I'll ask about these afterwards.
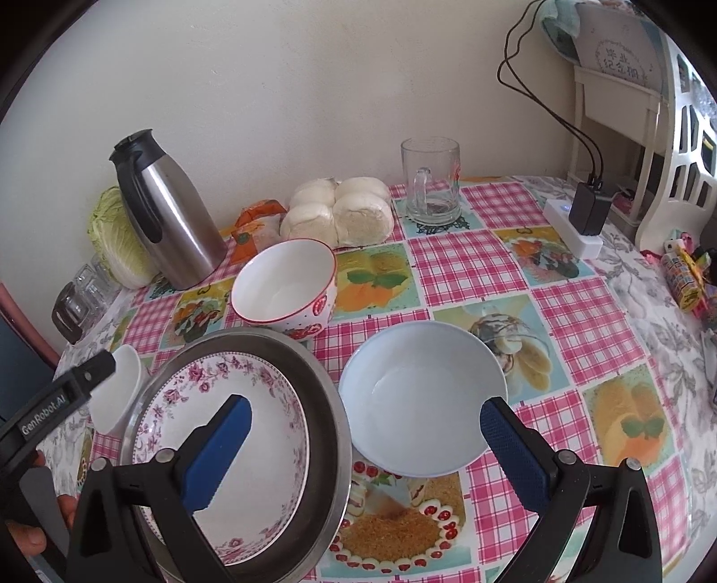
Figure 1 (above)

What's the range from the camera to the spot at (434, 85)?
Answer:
0.352 metres.
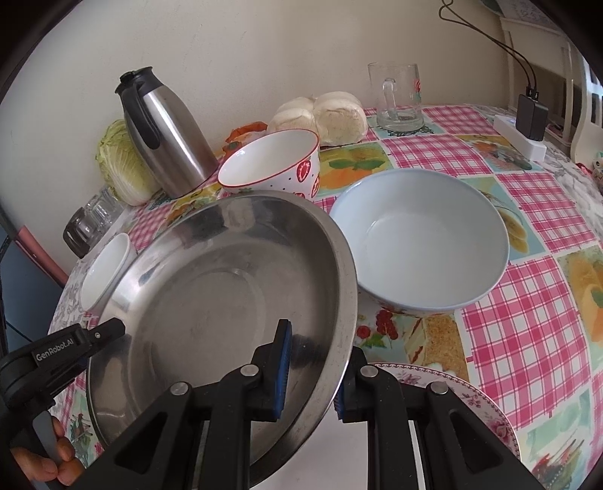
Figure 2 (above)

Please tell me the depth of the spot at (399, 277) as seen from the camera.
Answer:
0.139 metres.
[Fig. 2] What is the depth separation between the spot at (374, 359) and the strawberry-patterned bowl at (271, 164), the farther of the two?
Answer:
0.139 metres.
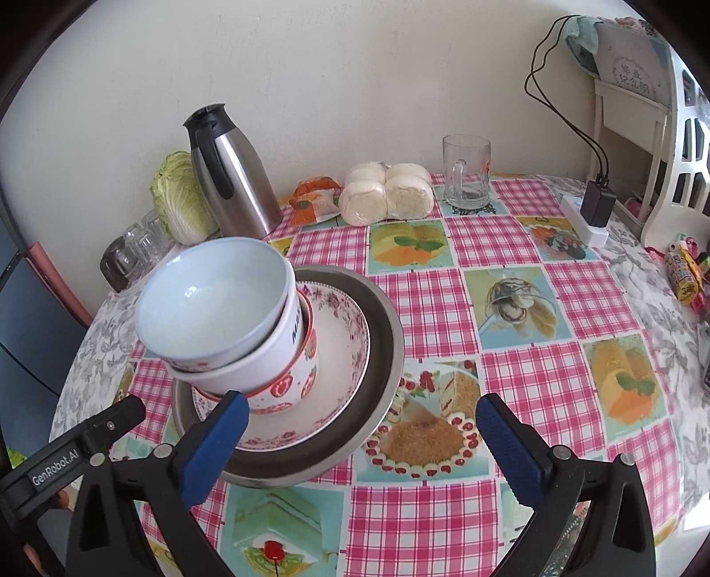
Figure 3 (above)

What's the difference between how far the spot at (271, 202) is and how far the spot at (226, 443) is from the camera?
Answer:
0.394 metres.
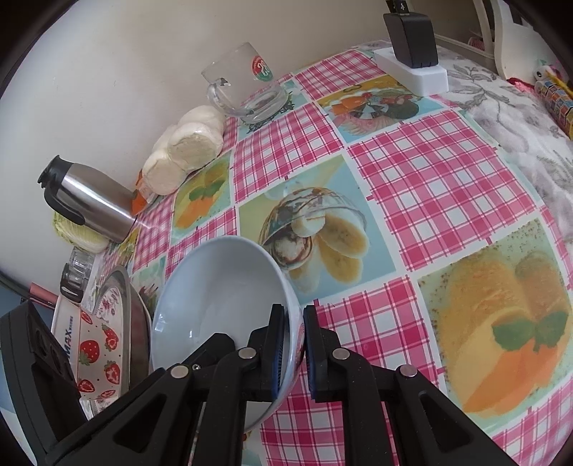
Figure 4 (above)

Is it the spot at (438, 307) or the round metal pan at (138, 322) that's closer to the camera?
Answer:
The spot at (438, 307).
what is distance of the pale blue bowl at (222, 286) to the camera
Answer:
0.151 metres.
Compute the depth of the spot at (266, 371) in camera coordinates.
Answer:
0.070 metres.
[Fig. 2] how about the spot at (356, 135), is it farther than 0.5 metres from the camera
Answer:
No.
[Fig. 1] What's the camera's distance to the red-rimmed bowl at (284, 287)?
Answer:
0.322 metres.
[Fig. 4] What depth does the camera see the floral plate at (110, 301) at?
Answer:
0.227 metres.
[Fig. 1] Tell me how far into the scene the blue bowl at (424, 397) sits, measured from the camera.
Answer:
0.200 metres.
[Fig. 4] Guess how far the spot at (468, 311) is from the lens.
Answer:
0.094 metres.
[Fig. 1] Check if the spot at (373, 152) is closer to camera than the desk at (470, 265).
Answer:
No.
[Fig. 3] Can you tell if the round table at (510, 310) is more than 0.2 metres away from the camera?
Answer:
Yes.
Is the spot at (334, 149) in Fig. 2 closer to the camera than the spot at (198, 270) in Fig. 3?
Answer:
No.
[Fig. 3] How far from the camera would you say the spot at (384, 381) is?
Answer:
0.196 metres.
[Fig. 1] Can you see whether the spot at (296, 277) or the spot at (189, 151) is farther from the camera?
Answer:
The spot at (189, 151).
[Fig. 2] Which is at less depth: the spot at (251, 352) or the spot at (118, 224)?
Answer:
The spot at (251, 352).
